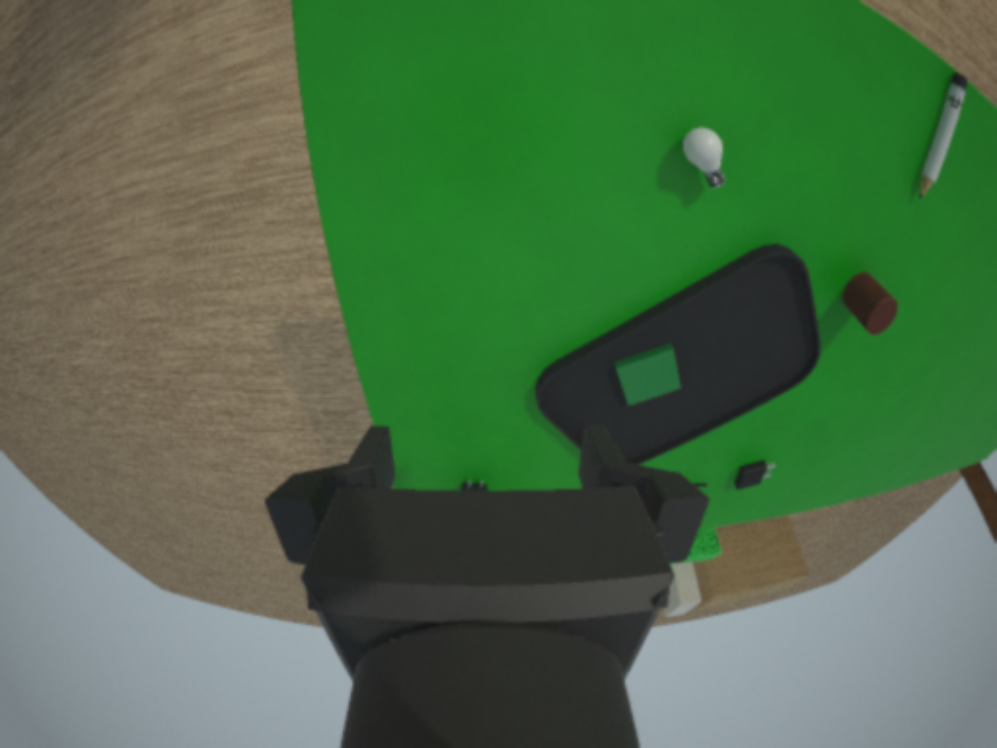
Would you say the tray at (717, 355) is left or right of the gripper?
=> Right
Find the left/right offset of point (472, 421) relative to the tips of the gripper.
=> 15 mm to the left
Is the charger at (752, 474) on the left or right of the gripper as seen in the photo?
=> Right
